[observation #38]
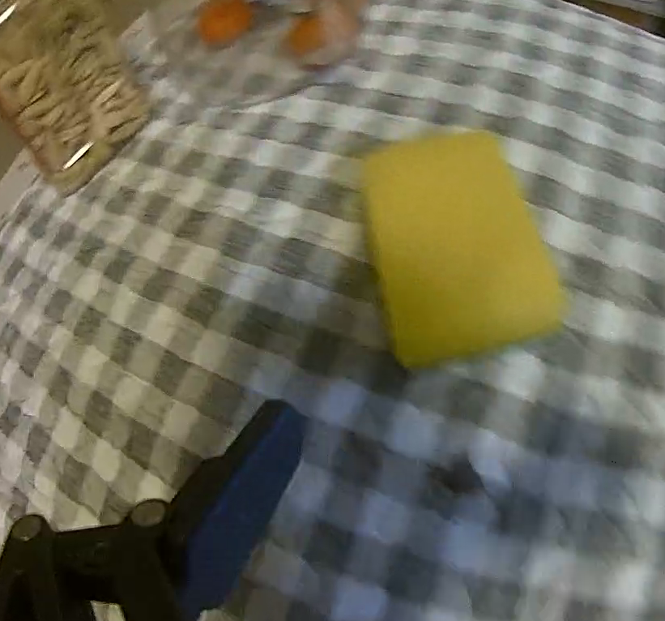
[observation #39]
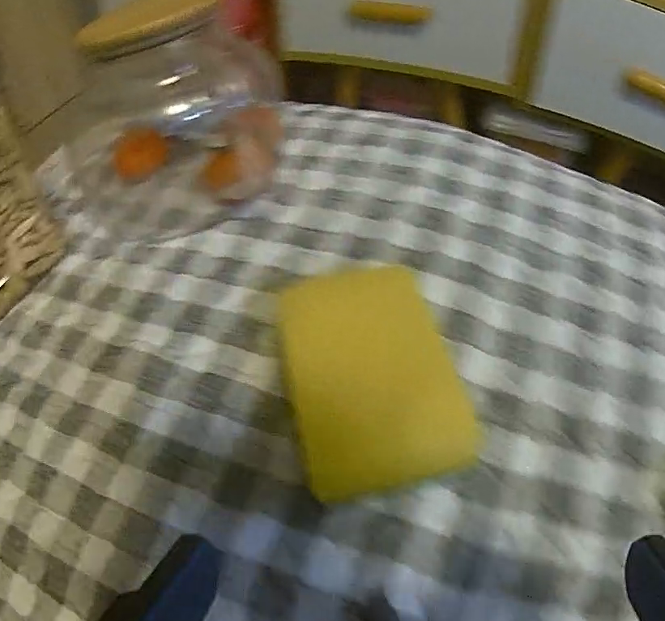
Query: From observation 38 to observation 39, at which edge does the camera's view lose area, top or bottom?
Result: Bottom
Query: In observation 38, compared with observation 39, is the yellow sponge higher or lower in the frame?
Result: Higher
